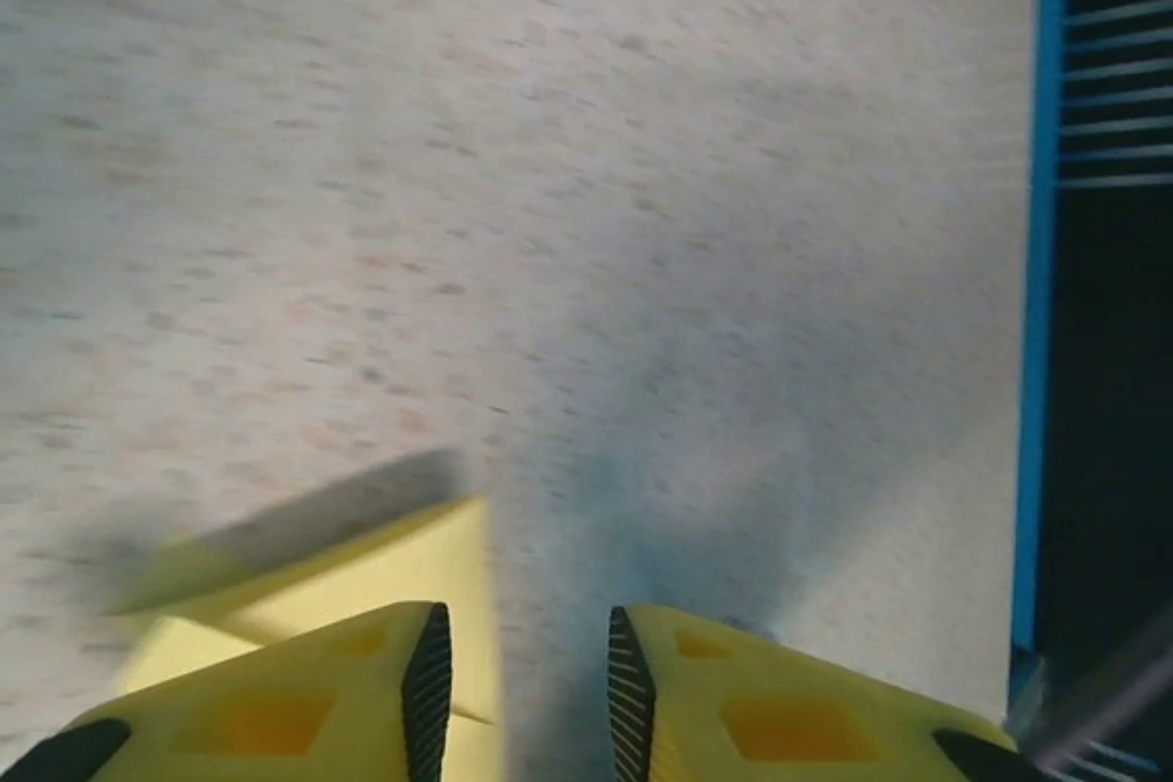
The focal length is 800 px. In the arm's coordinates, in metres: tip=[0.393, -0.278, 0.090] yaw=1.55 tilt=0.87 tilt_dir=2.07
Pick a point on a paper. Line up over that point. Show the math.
Paper: at (377, 574)
Spot straight below the gripper: (229, 506)
Error right in the image ≈ 0.028 m
Error up in the image ≈ -0.019 m
Image right, in the arm's axes = (cos(yaw), sin(yaw)) = (cos(1.55), sin(1.55)) = (0.021, 1.000)
Image up, in the arm's axes = (-sin(yaw), cos(yaw)) = (-1.000, 0.021)
Move = error right × image right + error up × image up = 0.028 × (0.021, 1.000) + (-0.019) × (-1.000, 0.021) = (0.020, 0.028) m
New position = tip + move = (0.393, -0.278) + (0.020, 0.028) = (0.413, -0.250) m
Distance to move = √(0.020² + 0.028²) = 0.034 m
Lined up before moving (within 0.02 m)? 0.034 ≥ 0.02, so no
